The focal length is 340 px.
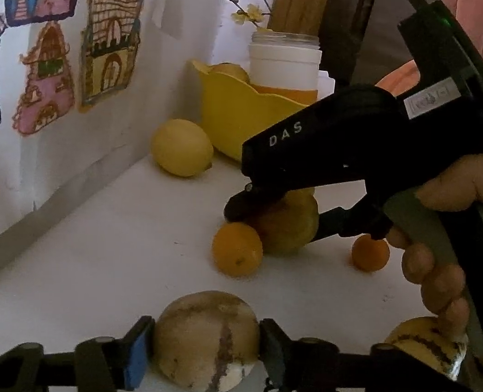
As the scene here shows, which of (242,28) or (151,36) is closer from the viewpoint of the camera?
(151,36)

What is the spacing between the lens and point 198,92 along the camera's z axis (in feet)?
1.42

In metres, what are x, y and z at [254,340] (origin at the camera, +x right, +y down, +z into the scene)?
(0.006, 0.058, 0.128)

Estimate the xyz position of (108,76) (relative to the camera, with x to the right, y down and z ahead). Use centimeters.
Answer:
(-8.9, -8.5, 21.3)

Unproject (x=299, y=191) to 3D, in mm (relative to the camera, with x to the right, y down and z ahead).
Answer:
(41, -4, 238)

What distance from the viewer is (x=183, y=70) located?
1.234ft

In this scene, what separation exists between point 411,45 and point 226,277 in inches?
7.06

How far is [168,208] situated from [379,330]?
0.19m

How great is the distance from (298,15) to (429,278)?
1.422 feet

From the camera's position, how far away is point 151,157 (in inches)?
13.76

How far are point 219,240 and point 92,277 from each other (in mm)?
84

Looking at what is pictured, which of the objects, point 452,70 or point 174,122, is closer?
point 452,70

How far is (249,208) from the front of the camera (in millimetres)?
224

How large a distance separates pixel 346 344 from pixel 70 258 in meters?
0.18

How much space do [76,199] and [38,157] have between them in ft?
0.24

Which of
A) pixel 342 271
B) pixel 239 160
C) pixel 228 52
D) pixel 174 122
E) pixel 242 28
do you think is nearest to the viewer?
pixel 342 271

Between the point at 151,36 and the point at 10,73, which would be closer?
the point at 10,73

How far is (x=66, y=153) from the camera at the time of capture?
0.621ft

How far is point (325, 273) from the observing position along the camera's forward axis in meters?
0.25

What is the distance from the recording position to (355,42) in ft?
2.11

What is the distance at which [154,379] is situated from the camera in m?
0.14

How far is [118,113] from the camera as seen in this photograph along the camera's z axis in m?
0.25

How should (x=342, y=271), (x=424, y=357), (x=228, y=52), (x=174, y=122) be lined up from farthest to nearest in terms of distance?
(x=228, y=52), (x=174, y=122), (x=342, y=271), (x=424, y=357)
